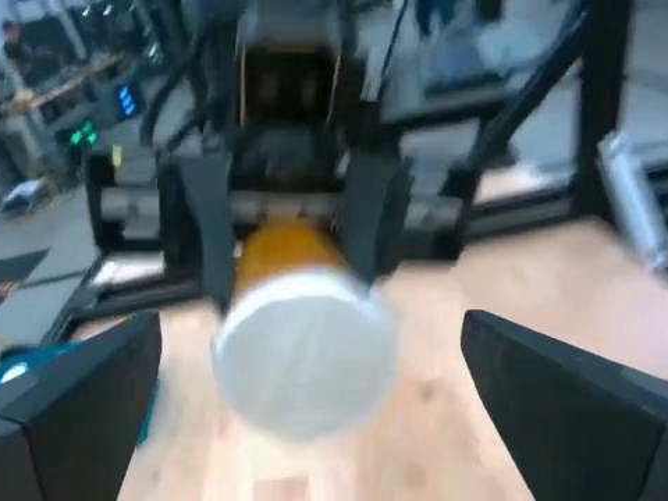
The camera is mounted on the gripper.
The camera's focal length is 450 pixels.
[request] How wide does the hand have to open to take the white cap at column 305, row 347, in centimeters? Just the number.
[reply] 4.5
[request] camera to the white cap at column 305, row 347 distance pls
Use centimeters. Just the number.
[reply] 10.8
